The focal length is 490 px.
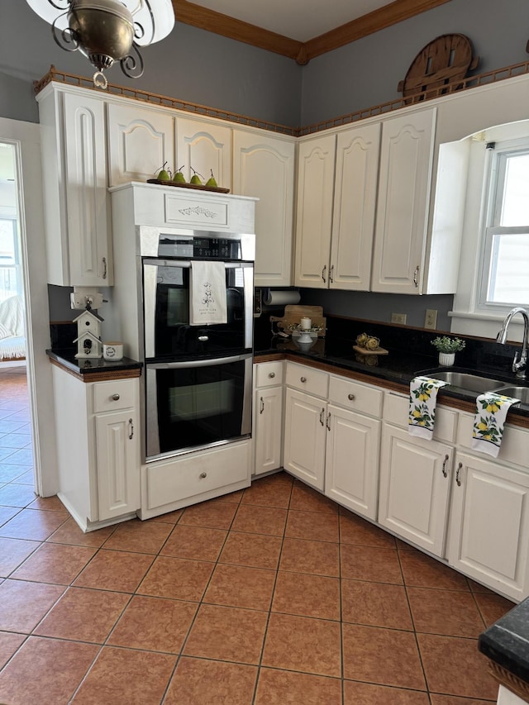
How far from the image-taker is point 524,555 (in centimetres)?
200

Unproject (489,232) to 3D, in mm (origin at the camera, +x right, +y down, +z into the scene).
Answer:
(1276, -679, 2791)

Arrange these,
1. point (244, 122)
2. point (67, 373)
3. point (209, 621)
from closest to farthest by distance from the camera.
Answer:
point (209, 621) < point (67, 373) < point (244, 122)

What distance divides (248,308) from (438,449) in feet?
4.44

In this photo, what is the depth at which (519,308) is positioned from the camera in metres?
2.35

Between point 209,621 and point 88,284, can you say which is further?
point 88,284

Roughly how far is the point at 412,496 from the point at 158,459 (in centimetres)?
139

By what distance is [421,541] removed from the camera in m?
2.44

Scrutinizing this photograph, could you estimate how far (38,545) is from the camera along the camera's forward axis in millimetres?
2564

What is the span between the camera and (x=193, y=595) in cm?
221

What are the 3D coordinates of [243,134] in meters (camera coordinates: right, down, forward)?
(-0.14, -1.41, 3.19)

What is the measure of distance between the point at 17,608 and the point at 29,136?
2.40 m

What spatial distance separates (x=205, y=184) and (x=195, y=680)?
97.6 inches

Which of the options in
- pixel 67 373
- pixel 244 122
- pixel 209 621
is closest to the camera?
pixel 209 621

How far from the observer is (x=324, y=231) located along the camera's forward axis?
329 cm

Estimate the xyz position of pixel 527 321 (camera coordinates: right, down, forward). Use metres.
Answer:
(1.28, -0.15, 2.40)

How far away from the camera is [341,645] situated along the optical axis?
195 centimetres

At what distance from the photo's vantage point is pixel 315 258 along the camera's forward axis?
11.1 ft

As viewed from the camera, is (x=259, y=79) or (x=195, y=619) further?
(x=259, y=79)

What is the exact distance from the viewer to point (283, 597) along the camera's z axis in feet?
7.27

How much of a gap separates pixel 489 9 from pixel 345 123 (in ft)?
3.17

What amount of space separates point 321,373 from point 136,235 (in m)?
1.31
